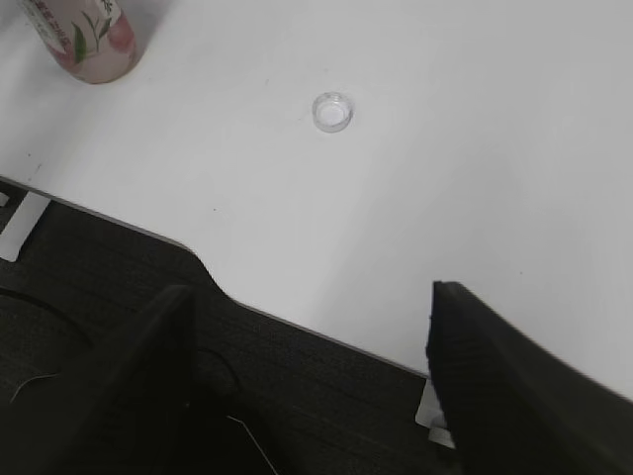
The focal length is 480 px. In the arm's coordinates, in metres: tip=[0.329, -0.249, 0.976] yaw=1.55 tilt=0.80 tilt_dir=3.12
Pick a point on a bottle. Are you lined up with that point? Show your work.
Bottle: pixel (86, 35)
Where the gripper would land if lowered vertically: (306, 400)
Offset right in the picture ≈ -0.156 m
Offset up in the picture ≈ 0.229 m
Picture right, in the arm's axes = (cos(yaw), sin(yaw)) = (cos(1.55), sin(1.55)) = (0.021, 1.000)
Picture up, in the arm's axes = (-sin(yaw), cos(yaw)) = (-1.000, 0.021)
Move = offset right * picture right + offset up * picture up = -0.156 * (0.021, 1.000) + 0.229 * (-1.000, 0.021) = (-0.232, -0.151) m
Goal = tip + move = (0.329, -0.249) + (-0.232, -0.151) = (0.097, -0.400) m
Length of the move = sqrt((-0.232)^2 + (-0.151)^2) = 0.277 m
Lined up (within 0.02 m)? 0.277 >= 0.02, so no
